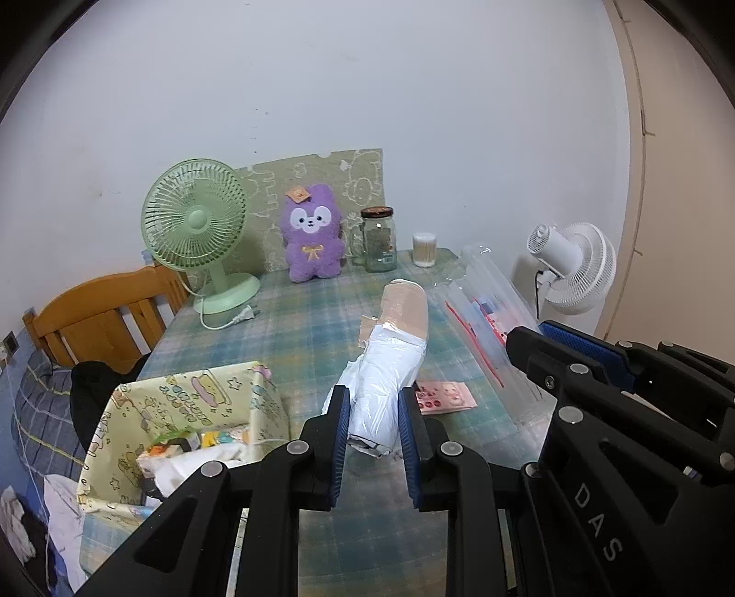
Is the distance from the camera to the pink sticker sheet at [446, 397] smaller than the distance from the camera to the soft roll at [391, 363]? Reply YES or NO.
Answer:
NO
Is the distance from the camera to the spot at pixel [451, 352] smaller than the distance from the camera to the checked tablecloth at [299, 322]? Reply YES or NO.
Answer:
YES
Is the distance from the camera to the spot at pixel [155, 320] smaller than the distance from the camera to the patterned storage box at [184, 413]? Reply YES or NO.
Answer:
NO
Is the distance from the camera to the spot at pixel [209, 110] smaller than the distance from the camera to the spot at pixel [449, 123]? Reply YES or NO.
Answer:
YES
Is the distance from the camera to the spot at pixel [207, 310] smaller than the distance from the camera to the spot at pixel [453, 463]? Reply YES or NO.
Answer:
NO
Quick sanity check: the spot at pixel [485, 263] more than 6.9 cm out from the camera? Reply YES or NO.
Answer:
YES
